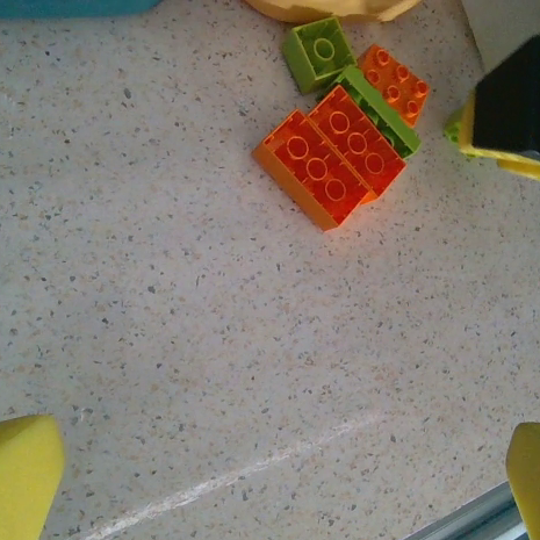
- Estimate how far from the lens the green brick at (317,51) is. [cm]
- 26.8 centimeters
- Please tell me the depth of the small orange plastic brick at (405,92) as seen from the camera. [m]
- 0.282 meters
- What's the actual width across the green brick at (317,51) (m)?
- 0.036 meters
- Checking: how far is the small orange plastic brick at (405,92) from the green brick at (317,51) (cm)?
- 6.1 centimeters
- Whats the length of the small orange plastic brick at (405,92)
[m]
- 0.049 meters
